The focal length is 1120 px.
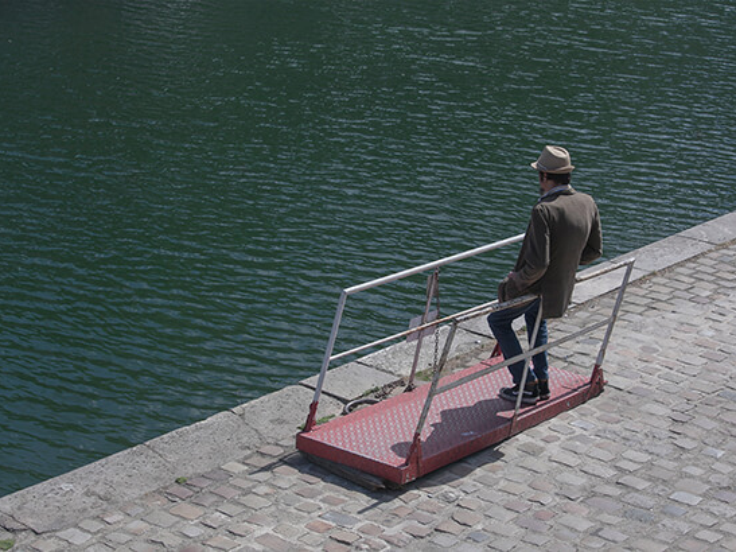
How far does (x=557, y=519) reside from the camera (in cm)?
709

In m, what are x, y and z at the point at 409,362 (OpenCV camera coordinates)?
(0.35, 0.73, 9.46)

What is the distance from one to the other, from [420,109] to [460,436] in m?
13.6

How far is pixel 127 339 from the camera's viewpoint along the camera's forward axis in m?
11.2

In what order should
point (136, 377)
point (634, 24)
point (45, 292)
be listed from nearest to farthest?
point (136, 377) → point (45, 292) → point (634, 24)

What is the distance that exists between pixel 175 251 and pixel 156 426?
442cm

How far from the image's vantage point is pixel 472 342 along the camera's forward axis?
990 cm

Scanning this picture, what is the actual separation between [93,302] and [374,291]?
308 cm

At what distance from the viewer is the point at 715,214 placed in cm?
1606

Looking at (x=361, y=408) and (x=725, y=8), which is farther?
(x=725, y=8)

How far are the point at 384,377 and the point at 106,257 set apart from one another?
5.44m

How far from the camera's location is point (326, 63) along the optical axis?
24.0 metres

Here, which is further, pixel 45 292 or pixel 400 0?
pixel 400 0

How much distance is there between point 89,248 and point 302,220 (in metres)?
2.83

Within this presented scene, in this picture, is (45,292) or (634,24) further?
(634,24)

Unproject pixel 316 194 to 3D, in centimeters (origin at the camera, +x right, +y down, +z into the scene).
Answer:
(-73, -116, 1598)

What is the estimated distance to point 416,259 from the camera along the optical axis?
1365 cm

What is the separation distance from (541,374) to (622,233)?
696cm

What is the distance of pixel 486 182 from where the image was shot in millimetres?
16907

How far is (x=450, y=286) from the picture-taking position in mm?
12907

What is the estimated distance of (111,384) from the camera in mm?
10268

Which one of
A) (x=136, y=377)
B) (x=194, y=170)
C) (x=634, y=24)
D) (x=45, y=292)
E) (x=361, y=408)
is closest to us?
(x=361, y=408)

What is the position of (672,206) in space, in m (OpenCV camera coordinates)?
(4.38, -1.00, 16.21)
